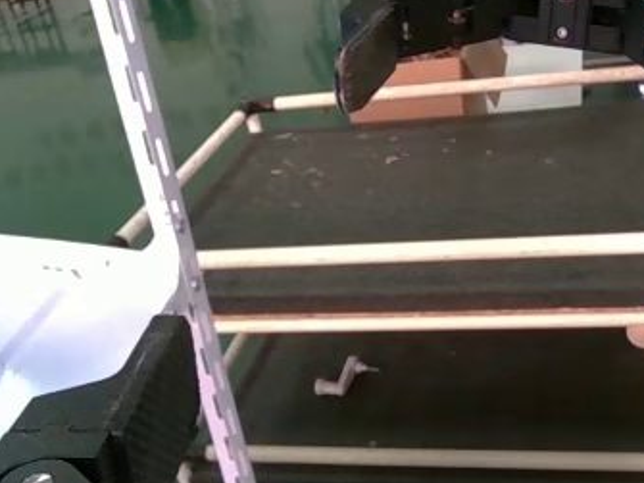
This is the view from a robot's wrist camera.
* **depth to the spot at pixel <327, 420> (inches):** 54.5
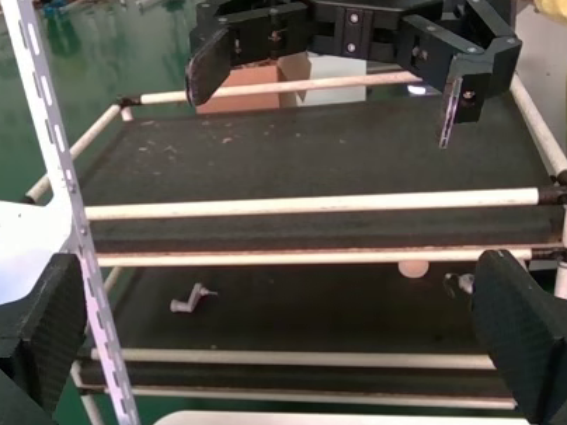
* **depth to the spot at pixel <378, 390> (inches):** 48.8
